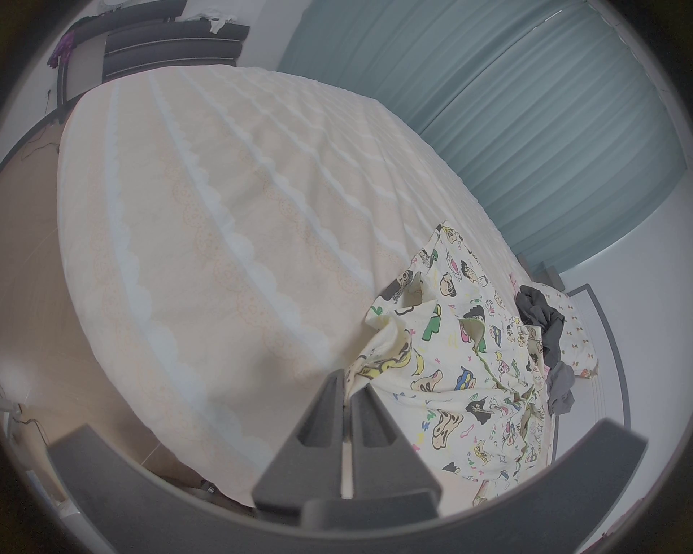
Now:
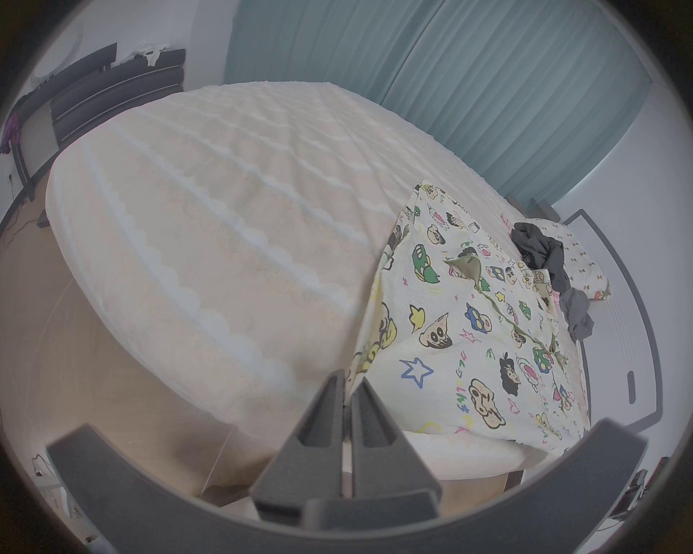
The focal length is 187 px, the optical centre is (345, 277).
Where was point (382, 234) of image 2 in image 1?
[389, 278]
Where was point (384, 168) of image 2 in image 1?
[409, 201]
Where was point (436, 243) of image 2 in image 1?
[446, 295]
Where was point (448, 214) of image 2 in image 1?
[463, 263]
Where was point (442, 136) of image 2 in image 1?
[471, 181]
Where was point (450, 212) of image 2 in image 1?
[465, 260]
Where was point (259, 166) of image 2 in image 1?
[275, 163]
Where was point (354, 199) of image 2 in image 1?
[369, 228]
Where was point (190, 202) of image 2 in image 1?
[184, 183]
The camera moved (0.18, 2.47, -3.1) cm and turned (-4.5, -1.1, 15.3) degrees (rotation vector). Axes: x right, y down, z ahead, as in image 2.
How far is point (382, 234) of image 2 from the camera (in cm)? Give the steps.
Same point in image 1: (389, 278)
Lens distortion: small
Corrected for the turn = (389, 278) rotated by (4.5, 1.1, -15.3) degrees = (390, 251)
Parallax in y = 251 - 234 = 17 px
Pixels from centre = 251 - 277 = -26 px
Depth = (focal length * move down - pixels from centre * move ahead) / parallax = (187 * 2.47 - (-26) * (-3.1)) / 17 = (461.89 - 80.6) / 17 = 381.29 / 17 = 22.4 cm
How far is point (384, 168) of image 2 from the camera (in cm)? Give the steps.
Same point in image 1: (409, 201)
Lens distortion: too large to triangulate
Estimated depth: about 34.2 cm
